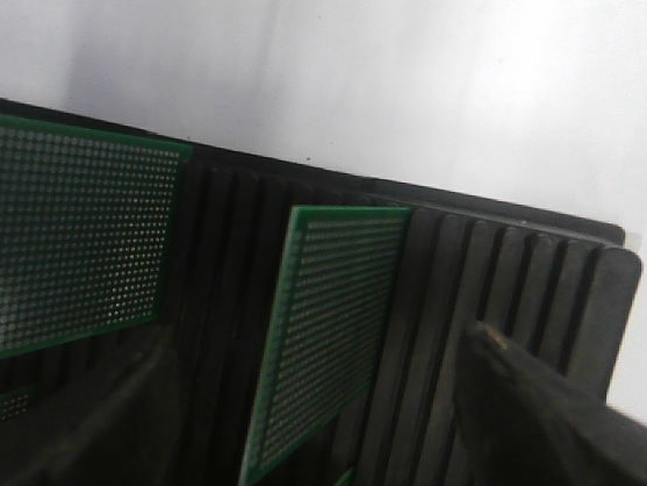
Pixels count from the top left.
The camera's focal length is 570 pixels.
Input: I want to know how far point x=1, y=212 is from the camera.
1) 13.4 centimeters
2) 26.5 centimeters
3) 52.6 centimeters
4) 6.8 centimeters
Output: 1
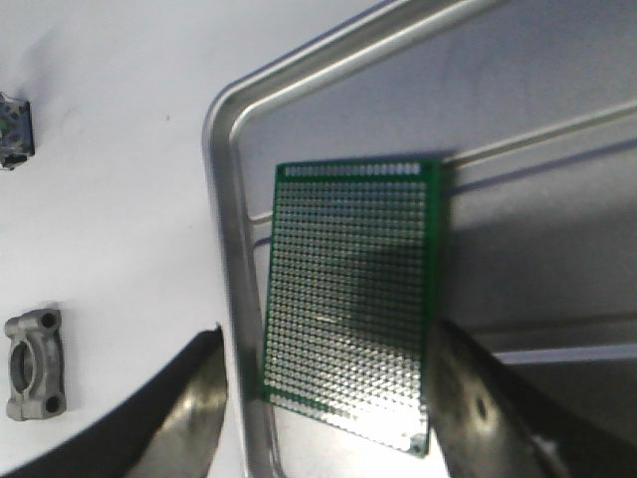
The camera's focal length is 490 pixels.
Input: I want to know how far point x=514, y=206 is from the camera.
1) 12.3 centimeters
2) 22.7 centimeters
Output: 1
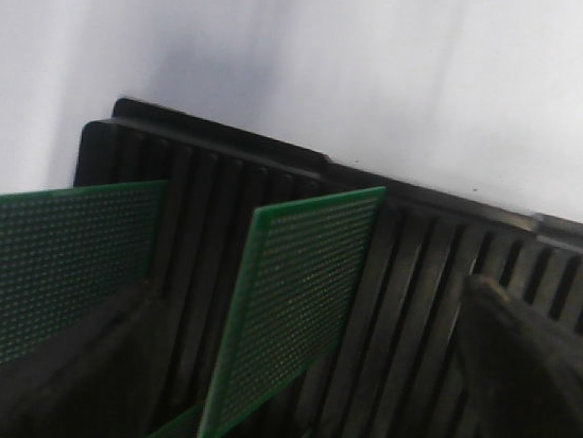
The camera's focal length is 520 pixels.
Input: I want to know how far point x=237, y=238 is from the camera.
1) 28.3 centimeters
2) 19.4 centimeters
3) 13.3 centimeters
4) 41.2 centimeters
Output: 2
